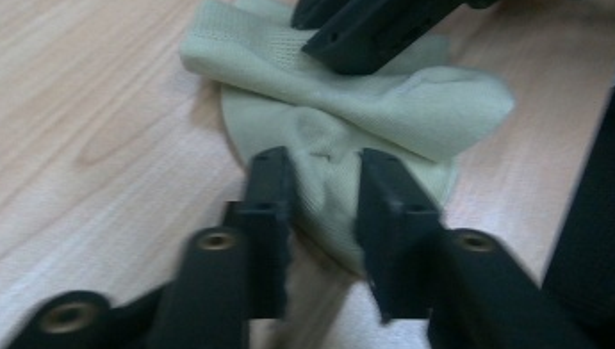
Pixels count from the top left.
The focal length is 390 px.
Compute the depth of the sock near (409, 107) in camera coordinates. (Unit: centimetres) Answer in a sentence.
The sock near (409, 107) is at a depth of 9.5 centimetres.
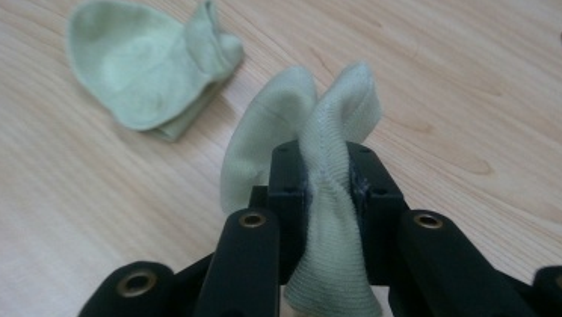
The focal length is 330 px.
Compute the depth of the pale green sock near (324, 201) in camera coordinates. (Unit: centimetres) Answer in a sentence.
The pale green sock near (324, 201) is at a depth of 8.4 centimetres.
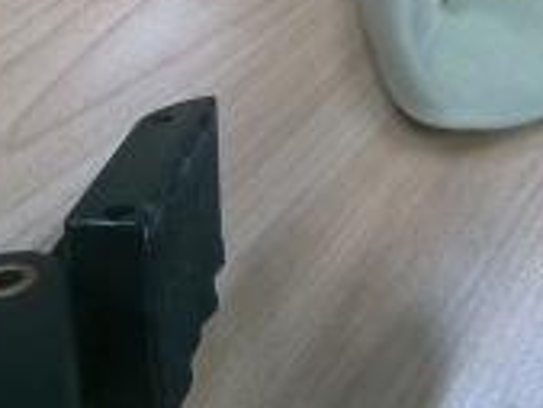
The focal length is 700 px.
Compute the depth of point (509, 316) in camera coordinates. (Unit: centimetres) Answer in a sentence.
Point (509, 316) is at a depth of 12.4 centimetres.
